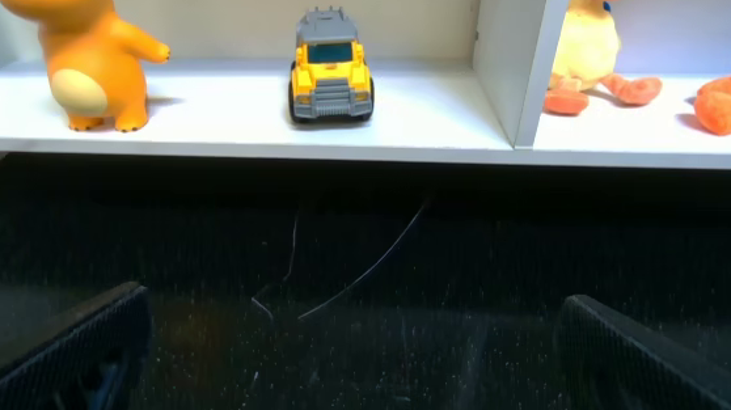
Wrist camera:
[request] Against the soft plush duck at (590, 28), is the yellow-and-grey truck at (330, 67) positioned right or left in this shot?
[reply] Left.
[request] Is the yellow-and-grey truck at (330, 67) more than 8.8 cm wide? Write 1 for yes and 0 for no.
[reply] 0
